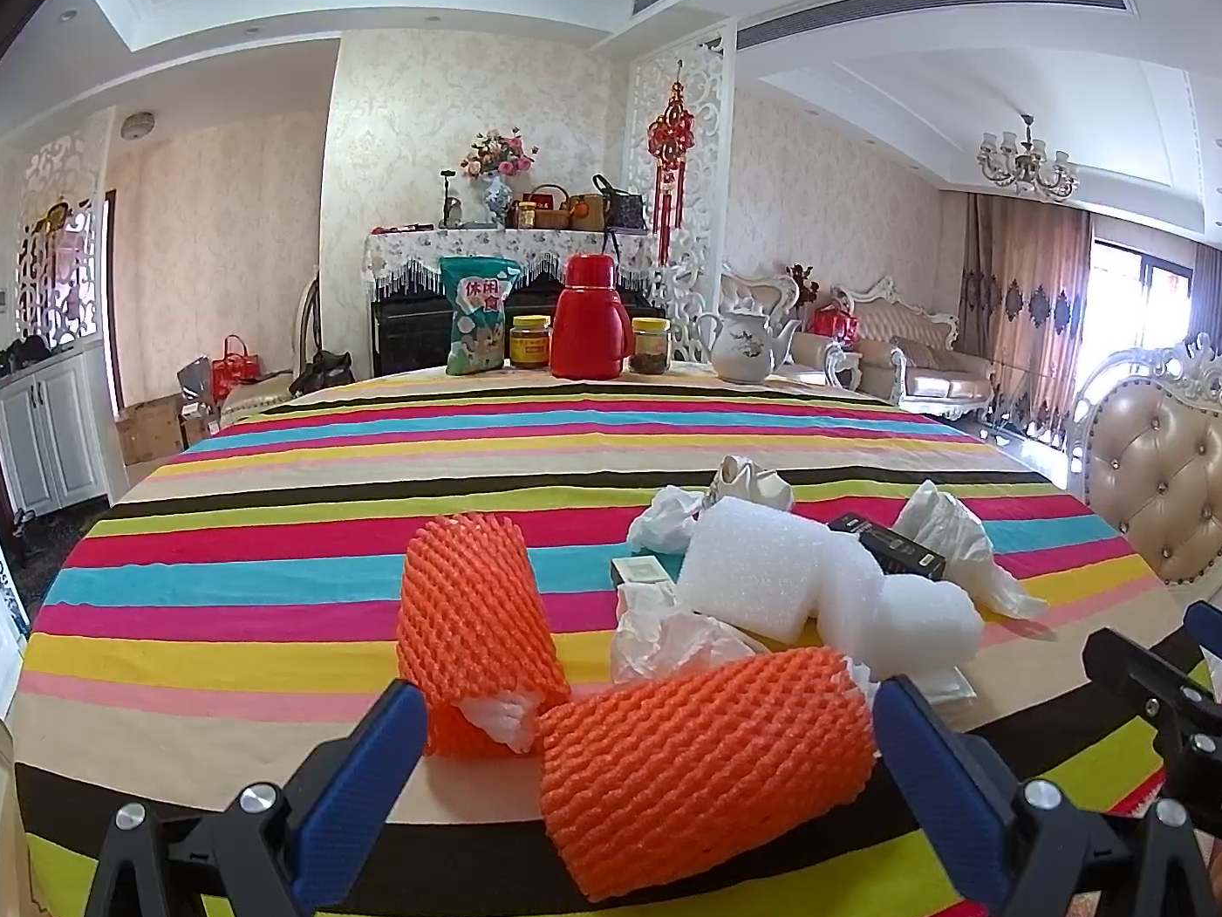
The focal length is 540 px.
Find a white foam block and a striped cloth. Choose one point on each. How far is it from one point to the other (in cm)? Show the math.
White foam block: pixel (752, 559), depth ≈ 26.5 cm
Striped cloth: pixel (215, 630), depth ≈ 26.0 cm
Gap across the image ≈ 33.7 cm
Depth gap = 26.5 − 26.0 = 0.5 cm
Total distance = √(gap across the image² + depth gap²) = √(33.7² + 0.5²) = 33.7 cm
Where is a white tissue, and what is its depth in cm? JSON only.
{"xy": [931, 520], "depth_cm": 34.9}
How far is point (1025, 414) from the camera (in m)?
4.395
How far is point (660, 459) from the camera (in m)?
0.587
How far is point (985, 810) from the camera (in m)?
0.065
